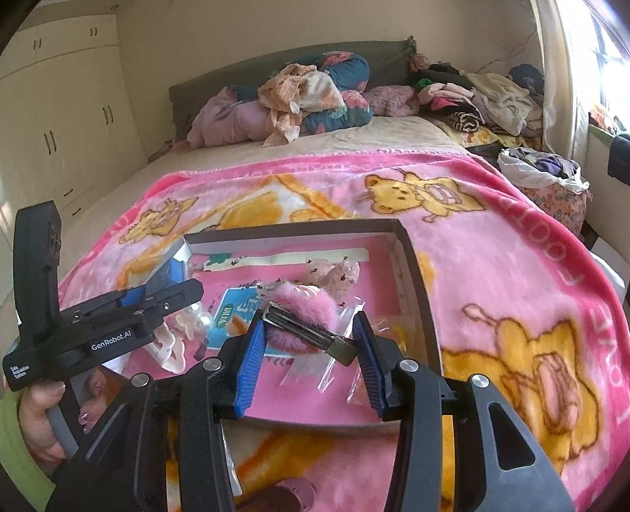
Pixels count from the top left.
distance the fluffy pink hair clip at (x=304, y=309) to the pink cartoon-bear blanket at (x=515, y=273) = 10.6 inches
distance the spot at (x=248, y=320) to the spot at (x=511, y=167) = 51.9 inches
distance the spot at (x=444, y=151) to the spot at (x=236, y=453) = 31.4 inches
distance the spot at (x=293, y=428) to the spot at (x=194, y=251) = 11.7 inches
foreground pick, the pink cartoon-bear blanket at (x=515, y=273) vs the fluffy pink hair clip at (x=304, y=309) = The fluffy pink hair clip
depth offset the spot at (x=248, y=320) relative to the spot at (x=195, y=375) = 6.6 inches
